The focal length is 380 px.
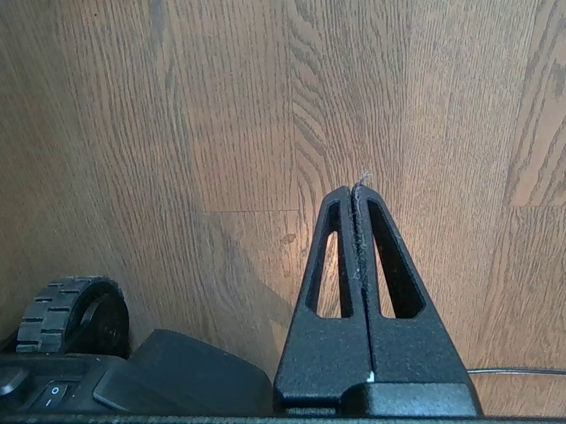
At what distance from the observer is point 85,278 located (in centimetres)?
50.6

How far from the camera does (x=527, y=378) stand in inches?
20.62

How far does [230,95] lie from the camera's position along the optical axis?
16.92 inches

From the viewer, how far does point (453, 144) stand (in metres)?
0.413

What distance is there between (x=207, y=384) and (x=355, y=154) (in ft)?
1.085

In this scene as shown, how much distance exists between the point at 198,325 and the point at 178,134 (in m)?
0.278

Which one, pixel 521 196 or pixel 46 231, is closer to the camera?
pixel 521 196

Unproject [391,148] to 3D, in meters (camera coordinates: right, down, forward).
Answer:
(0.125, -0.073, 0.425)

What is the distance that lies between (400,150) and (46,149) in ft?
1.385

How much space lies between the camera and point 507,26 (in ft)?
1.187

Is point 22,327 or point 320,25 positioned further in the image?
point 22,327

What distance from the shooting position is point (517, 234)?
442 mm

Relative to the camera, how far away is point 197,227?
0.502 meters

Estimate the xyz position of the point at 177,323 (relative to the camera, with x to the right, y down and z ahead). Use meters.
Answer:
(-0.152, 0.164, 0.569)

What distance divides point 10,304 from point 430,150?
0.624m

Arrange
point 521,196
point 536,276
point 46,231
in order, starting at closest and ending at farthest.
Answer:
point 521,196, point 536,276, point 46,231

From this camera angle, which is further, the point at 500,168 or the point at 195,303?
the point at 195,303

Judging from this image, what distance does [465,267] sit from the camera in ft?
1.536

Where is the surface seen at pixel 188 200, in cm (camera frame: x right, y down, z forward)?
(-11.7, -1.4, 48.8)

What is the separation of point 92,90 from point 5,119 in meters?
0.118

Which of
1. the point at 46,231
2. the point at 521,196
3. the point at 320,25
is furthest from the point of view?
the point at 46,231

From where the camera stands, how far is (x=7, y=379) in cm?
35.4

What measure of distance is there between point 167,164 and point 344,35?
0.252 meters
